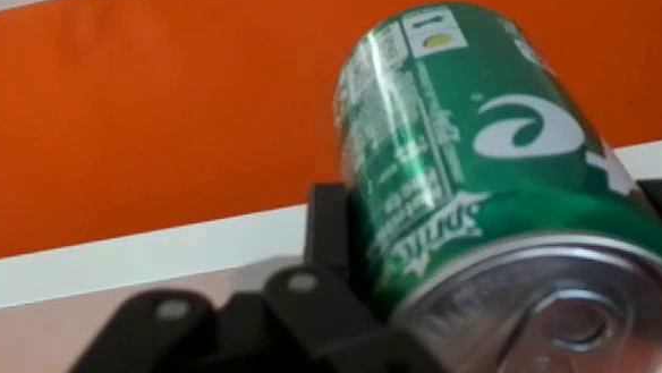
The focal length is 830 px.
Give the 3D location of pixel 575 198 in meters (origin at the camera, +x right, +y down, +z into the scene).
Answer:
(0.039, 0.002, 0.132)

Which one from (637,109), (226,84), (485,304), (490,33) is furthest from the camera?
(226,84)

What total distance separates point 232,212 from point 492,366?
52.9 centimetres

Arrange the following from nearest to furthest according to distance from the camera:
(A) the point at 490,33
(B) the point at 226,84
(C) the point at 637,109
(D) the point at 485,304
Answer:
(D) the point at 485,304
(A) the point at 490,33
(C) the point at 637,109
(B) the point at 226,84

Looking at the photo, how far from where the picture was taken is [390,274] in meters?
0.139

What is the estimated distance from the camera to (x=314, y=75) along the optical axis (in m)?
0.697

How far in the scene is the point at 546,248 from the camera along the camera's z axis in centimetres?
12.8

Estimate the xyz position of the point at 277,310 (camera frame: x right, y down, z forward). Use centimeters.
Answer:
(-0.8, 1.7, 11.8)

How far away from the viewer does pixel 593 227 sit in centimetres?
12.8

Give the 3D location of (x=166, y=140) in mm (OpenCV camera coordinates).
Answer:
(-139, -40, 699)

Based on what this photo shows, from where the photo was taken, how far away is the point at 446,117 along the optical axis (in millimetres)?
154

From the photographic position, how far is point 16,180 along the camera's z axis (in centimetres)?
71.5

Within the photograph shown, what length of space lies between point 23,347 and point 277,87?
322mm

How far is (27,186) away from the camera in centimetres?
71.0

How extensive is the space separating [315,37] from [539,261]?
1.976 feet

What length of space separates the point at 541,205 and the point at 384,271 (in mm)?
28

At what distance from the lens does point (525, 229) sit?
0.128m

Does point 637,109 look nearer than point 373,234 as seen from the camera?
No

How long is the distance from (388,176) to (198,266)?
24.8 centimetres

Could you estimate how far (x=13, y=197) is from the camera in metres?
0.708

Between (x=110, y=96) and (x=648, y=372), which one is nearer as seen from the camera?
(x=648, y=372)

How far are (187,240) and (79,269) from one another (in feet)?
0.177
